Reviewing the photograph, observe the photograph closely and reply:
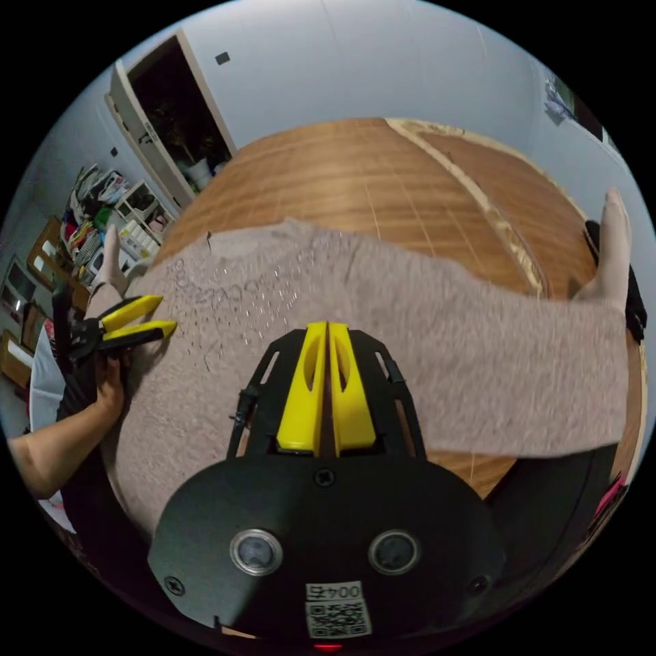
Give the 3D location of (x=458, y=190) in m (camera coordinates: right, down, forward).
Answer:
(0.266, -0.288, 0.262)

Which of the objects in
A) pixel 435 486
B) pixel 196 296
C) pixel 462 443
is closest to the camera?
pixel 435 486

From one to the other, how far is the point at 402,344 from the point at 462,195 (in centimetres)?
35.0

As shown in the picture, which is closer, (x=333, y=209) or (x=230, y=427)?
(x=230, y=427)

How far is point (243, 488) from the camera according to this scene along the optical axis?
41mm

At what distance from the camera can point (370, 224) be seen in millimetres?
255

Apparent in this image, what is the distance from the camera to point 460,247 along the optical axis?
212mm

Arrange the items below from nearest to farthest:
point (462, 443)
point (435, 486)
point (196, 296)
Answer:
point (435, 486) < point (462, 443) < point (196, 296)

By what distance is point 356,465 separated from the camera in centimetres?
4.8

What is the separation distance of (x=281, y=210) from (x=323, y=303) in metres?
0.238

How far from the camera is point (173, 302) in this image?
271 millimetres

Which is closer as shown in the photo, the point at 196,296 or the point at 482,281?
the point at 482,281

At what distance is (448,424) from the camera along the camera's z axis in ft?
0.468

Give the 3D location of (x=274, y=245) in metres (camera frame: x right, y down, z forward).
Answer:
(-0.078, -0.135, 0.266)

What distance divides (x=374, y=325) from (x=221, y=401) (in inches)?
7.54

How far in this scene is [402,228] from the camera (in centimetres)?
24.1

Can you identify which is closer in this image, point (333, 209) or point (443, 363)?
point (443, 363)

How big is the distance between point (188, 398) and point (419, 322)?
291 millimetres

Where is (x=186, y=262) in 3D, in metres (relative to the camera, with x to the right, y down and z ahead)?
(-0.274, -0.144, 0.302)

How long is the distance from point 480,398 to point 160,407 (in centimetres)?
39.8

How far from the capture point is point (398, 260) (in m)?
0.213

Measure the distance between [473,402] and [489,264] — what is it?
18.9 cm

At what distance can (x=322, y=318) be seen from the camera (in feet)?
0.677
